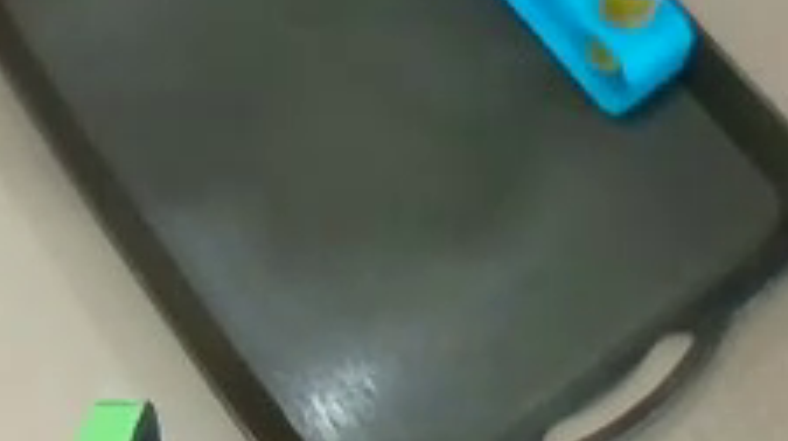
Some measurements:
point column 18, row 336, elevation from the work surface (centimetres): 0.0
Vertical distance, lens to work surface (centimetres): 57.8
